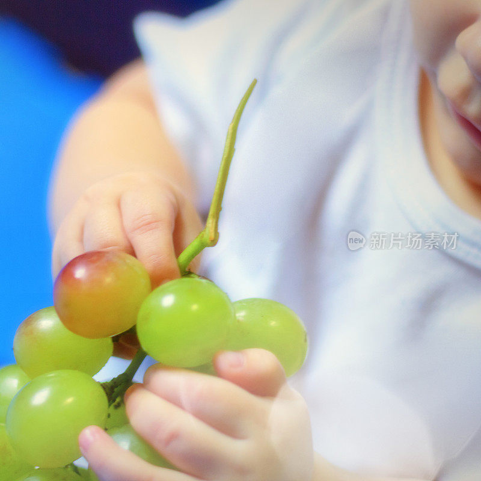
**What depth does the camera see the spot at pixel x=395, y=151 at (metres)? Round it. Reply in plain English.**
From where the picture was taken, the spot at pixel x=395, y=151 is about 0.24 m away.

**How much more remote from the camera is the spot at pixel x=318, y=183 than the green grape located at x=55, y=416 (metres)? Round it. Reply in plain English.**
Behind the green grape located at x=55, y=416, at a greater camera distance, sits the spot at pixel x=318, y=183, by 0.09 m.

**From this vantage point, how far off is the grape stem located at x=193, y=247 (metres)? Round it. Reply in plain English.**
From the lens, the grape stem located at x=193, y=247 is about 0.19 m away.

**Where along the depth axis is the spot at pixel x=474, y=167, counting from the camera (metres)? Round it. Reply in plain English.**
From the lens, the spot at pixel x=474, y=167 is about 0.22 m away.

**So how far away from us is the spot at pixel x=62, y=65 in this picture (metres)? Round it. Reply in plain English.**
Looking through the camera, the spot at pixel x=62, y=65 is about 0.27 m away.

